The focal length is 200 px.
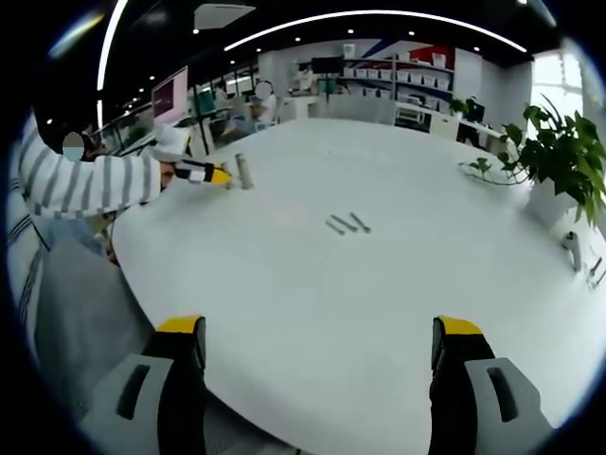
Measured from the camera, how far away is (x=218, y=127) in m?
2.129

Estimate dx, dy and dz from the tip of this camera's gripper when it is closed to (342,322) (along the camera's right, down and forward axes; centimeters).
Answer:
(2.6, 3.1, 6.3)

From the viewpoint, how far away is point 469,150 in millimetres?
671

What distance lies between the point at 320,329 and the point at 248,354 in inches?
3.05

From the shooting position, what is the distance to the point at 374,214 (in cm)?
32.0

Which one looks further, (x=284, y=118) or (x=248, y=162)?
(x=284, y=118)

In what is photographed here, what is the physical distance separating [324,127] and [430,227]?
749 mm

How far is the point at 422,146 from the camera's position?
2.076 ft

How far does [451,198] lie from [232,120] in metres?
2.584

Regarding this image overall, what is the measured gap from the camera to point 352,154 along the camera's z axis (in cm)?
54.6

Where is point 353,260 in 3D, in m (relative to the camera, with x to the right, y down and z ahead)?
(0.052, 0.037, 0.251)

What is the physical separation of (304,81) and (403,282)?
5096 millimetres

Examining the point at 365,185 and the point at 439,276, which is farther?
the point at 365,185

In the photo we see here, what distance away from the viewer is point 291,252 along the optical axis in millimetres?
268

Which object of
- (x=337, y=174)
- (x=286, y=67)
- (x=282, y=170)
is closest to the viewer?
(x=337, y=174)

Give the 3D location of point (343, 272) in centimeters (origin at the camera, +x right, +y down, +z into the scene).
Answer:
(3.6, 5.0, 23.8)

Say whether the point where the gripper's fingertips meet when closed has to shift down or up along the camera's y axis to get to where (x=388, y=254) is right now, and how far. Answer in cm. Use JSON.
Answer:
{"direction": "up", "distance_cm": 3.1}

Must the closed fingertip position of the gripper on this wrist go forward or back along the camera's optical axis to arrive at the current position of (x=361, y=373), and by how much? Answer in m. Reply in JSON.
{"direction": "forward", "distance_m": 0.020}

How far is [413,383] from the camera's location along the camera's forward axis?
128 mm

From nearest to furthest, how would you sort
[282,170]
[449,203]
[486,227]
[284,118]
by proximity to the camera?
[486,227] → [449,203] → [282,170] → [284,118]

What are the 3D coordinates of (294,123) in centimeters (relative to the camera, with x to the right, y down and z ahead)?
(-9.9, -58.4, 98.0)

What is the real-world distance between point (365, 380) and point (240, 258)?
0.707 ft

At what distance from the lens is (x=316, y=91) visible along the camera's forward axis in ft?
12.089

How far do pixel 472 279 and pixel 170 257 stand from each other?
1.502ft

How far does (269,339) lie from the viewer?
17.7cm

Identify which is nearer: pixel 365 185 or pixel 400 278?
pixel 400 278

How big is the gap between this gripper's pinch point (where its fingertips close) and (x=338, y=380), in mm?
76
